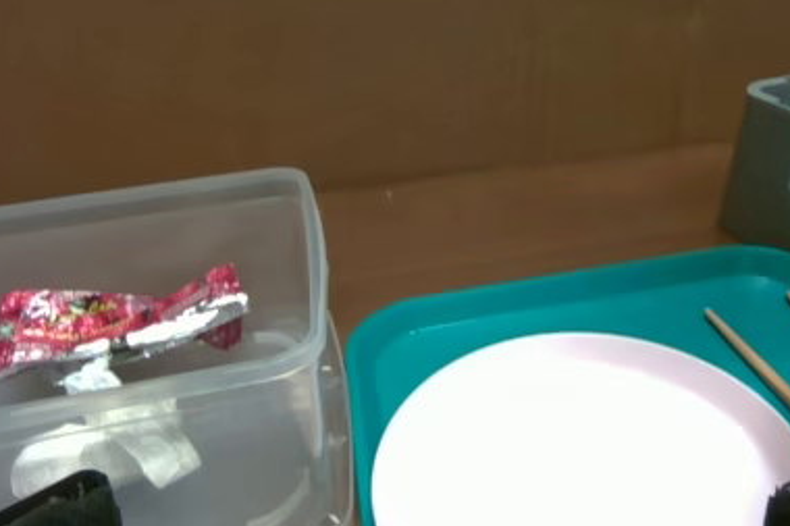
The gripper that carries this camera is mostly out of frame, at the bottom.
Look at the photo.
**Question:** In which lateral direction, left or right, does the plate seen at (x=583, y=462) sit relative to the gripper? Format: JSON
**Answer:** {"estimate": "right"}

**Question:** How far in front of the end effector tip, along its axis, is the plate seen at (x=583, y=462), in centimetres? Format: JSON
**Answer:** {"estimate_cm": 17}

